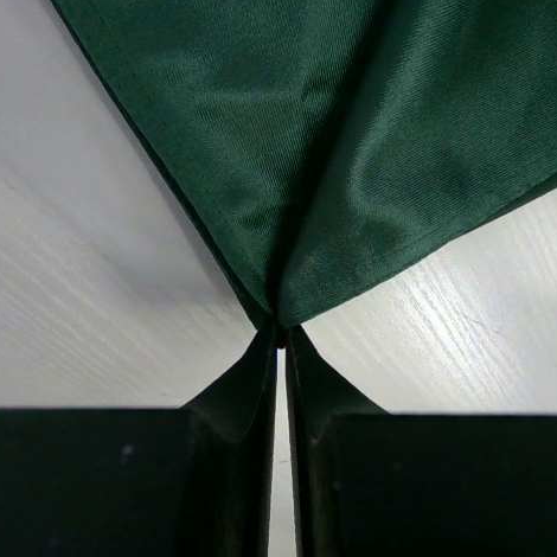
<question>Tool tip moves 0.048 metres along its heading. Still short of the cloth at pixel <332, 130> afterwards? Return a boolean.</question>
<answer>False</answer>
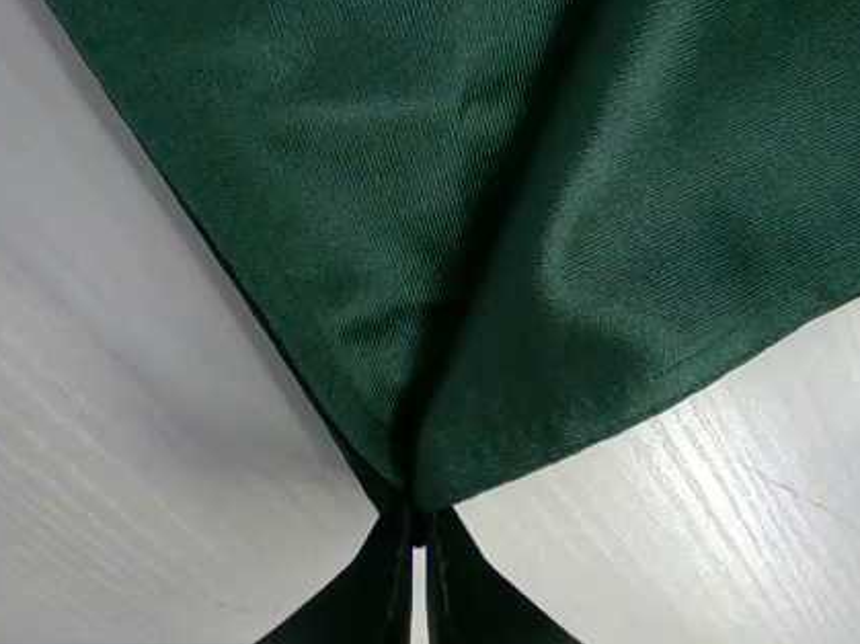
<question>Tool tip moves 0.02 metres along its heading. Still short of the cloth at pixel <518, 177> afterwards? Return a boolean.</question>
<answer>True</answer>
